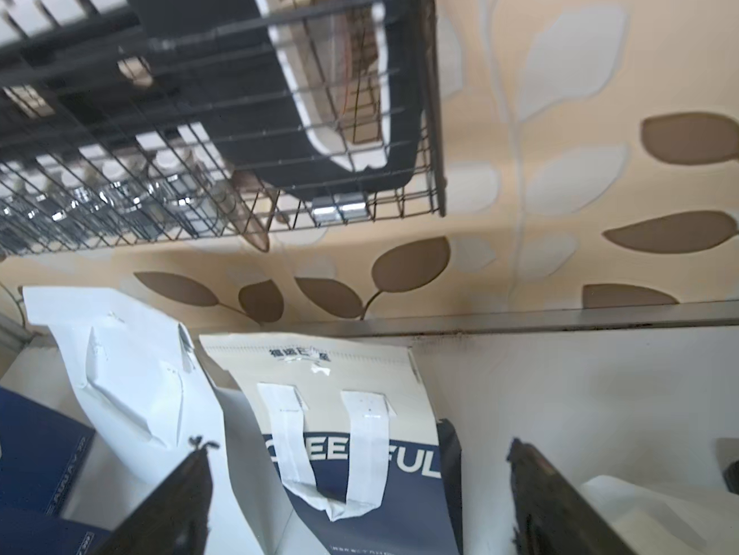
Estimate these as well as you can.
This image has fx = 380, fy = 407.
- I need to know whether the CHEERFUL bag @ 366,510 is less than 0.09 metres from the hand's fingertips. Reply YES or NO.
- NO
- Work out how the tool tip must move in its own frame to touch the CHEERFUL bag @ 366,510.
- 0.007 metres right; 0.187 metres down; 0.106 metres forward
